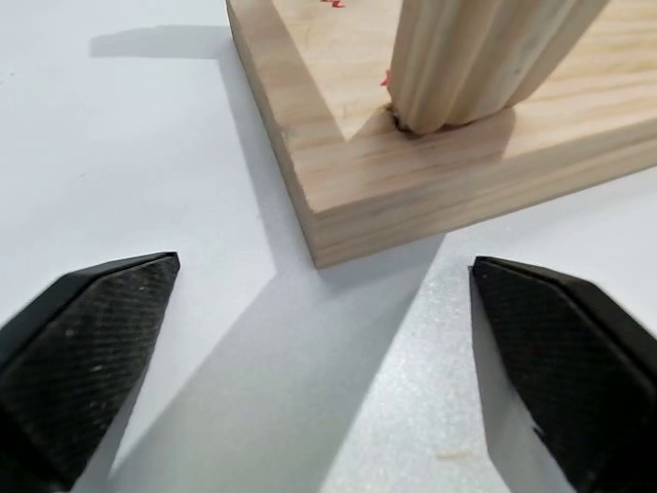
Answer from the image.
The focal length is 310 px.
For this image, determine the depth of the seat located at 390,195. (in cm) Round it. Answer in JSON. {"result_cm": 8}
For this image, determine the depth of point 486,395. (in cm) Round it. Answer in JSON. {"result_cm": 8}
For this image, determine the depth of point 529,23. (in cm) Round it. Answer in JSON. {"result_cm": 6}
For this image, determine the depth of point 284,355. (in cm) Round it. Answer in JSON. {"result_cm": 9}
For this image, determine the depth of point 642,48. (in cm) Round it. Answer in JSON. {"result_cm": 12}
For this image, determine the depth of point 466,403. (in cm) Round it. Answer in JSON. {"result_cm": 8}
